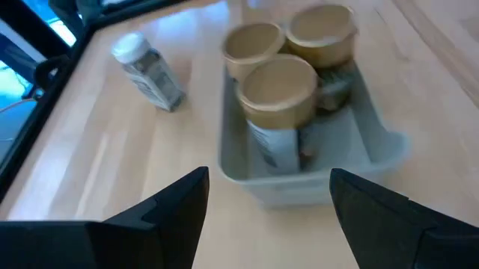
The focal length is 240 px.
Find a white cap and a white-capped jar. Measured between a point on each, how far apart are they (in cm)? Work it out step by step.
White cap: at (132, 45), depth ≈ 28.8 cm
White-capped jar: at (145, 66), depth ≈ 30.2 cm
Gap across the image ≈ 2.4 cm
Depth gap = 30.2 − 28.8 = 1.4 cm
Straight-line distance = √(gap across the image² + depth gap²) = √(2.4² + 1.4²) = 2.8 cm
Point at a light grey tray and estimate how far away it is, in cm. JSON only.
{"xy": [363, 149], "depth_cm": 25.0}
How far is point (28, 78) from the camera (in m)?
2.368
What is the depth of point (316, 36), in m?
0.200
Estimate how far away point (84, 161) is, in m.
0.358
